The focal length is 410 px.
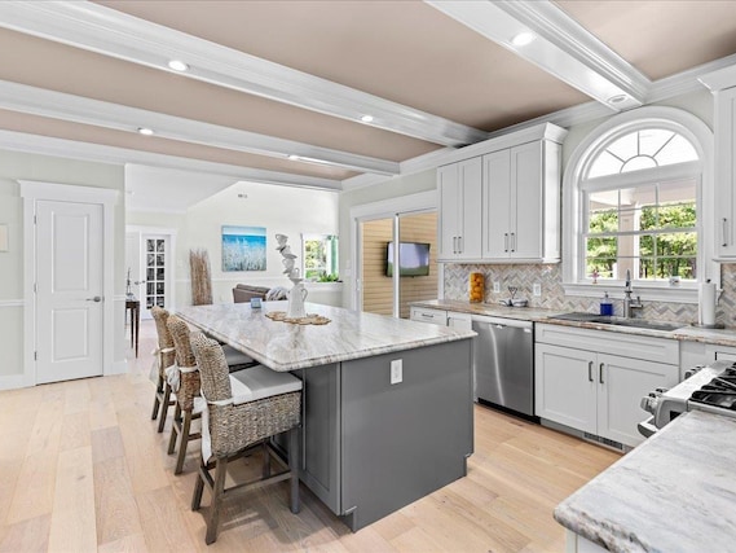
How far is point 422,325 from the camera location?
2753 mm

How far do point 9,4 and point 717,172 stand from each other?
396cm

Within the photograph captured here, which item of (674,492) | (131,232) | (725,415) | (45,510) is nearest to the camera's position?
(674,492)

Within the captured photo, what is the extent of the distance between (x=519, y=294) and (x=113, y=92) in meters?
3.89

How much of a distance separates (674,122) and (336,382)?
121 inches

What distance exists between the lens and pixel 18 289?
163 inches

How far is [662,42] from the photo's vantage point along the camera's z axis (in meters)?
2.53

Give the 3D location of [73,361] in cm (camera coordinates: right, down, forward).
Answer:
(-327, 95, 442)

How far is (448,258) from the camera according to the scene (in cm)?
439

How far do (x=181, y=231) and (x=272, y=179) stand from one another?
4287 mm

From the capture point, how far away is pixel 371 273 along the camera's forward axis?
639 cm

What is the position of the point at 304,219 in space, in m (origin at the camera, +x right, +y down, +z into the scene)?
(-1.59, -1.42, 10.19)

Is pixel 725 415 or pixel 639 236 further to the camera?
pixel 639 236

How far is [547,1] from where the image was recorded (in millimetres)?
2095

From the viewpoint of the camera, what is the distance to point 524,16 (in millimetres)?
2088

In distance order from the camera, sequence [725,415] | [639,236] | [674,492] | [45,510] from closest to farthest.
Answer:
[674,492] < [725,415] < [45,510] < [639,236]

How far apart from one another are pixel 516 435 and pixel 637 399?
0.85 meters

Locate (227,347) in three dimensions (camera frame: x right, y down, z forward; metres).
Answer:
(-1.08, 0.54, 3.09)

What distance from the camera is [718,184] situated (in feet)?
8.57

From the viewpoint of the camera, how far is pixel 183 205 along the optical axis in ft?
27.8

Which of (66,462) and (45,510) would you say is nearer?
(45,510)

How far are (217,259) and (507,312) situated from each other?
732cm

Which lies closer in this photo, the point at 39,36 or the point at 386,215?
the point at 39,36
